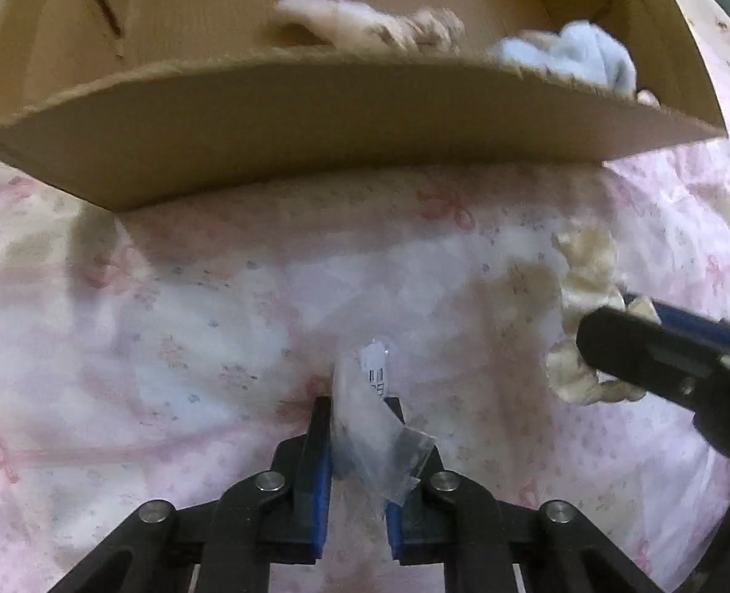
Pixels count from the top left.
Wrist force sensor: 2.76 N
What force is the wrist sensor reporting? 2.76 N
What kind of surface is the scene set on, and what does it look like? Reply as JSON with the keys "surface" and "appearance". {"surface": "fabric or cloth covering", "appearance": "pale white and pink with a faint printed pattern"}
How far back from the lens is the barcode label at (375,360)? 11.5 cm
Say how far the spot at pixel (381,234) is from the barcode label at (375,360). 4.5 cm
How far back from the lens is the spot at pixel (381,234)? 13.3 cm
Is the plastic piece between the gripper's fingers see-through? Yes, at least partly.
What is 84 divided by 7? 12
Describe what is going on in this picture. A black gripper with two fingers is holding a piece of clear, crinkled plastic above a pale patterned cloth. An open cardboard box with a few soft-looking items in it is at the top. On the right, another black gripper-like part is next to a cream-coloured object.
